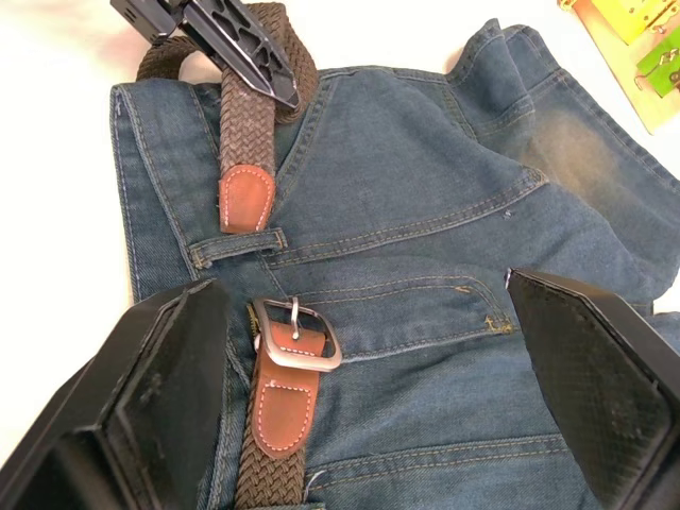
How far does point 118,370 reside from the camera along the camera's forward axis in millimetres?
61

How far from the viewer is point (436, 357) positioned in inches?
8.96

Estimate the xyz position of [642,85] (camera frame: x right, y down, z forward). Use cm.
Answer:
(35.1, -18.9, 47.6)

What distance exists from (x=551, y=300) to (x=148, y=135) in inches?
8.14

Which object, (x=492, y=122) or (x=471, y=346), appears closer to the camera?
(x=471, y=346)

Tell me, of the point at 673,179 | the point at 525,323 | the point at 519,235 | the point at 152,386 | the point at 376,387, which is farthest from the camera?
the point at 673,179

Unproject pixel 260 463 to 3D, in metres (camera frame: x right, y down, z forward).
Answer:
(-0.031, 0.086, 0.166)

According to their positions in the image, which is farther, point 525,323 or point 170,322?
point 525,323

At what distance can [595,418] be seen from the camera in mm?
70

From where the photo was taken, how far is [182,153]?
22.1cm

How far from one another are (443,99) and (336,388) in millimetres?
257

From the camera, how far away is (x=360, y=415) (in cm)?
19.9

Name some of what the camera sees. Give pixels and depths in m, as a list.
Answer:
- buckle (298, 336): 0.182 m

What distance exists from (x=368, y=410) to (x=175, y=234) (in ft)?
0.41

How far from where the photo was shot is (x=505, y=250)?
11.18 inches

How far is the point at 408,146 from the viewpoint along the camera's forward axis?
0.30 meters

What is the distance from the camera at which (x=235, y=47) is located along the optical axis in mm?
204

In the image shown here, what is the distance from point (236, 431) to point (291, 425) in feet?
0.07
